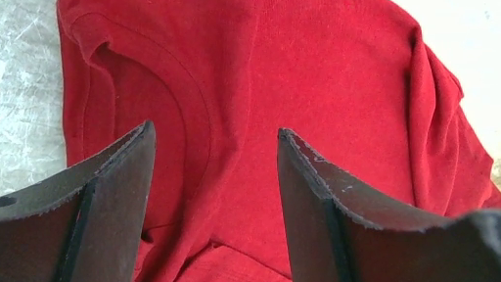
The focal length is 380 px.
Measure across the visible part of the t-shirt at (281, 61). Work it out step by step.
True size: about 28.6 cm
Edge pixels: (67, 143), (407, 14)
Size in pixels = sqrt((407 - 67)^2 + (143 - 14)^2) = 364 px
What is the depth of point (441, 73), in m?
0.378
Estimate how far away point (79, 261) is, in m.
0.078
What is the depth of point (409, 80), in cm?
37.3
